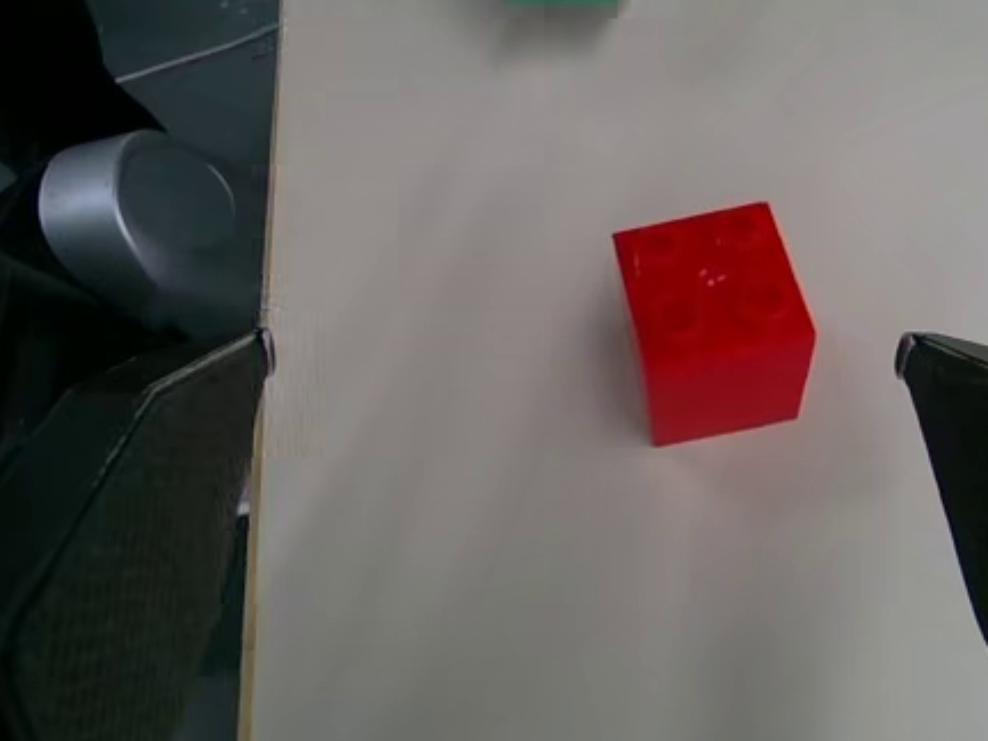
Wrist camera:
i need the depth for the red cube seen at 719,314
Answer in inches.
Around 6.1in
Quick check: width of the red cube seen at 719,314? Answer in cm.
Around 3.0cm
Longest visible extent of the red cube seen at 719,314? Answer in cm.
Around 4.4cm
